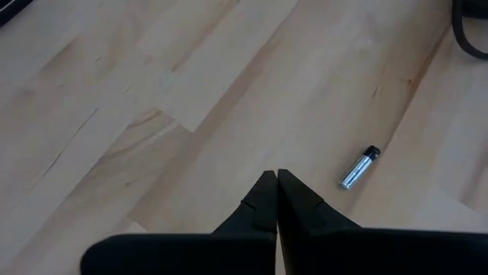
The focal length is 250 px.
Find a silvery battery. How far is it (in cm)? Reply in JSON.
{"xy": [358, 169], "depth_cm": 19.5}
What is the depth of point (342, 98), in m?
0.219
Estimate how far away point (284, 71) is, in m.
0.222
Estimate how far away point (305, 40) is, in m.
0.232
